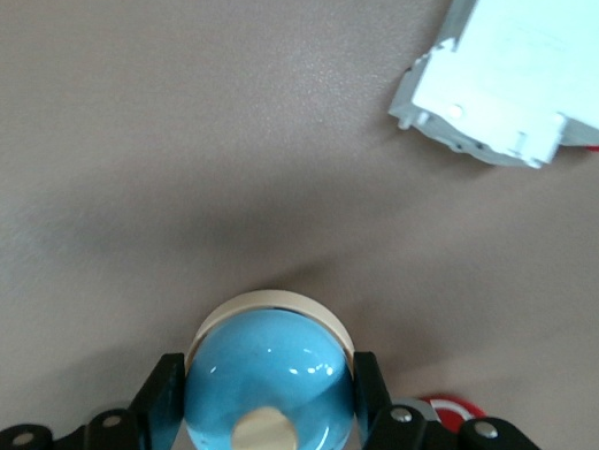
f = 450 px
Q: What is the depth value of the spot at pixel x=566, y=159? Tell me briefly.
A: It's 15.9 cm away.
Q: From this vantage point, how far off is the white breaker at x=547, y=36? Tell me briefly.
A: 11.5 cm from the camera.
Q: What depth does the camera see the blue bell at x=266, y=398 at? Tell me briefly.
A: It's 13.1 cm away.
Q: Report the depth value at the spot at pixel x=452, y=45. Tell me briefly.
A: The camera is 11.7 cm from the spot at pixel x=452, y=45.
Q: Let me check the distance from the blue bell at x=266, y=398 to the white breaker at x=547, y=36. Tell me briefly.
A: 12.7 cm
Q: Give me the depth of the spot at pixel x=79, y=65. Tell me briefly.
A: Around 15.1 cm.
Q: what is distance of the spot at pixel x=483, y=238 to the camera
Tell me briefly.
A: 16.3 cm, roughly.
Q: How far is the spot at pixel x=67, y=101 from me, looking through this camera? Tell me briefly.
A: Roughly 15.3 cm.
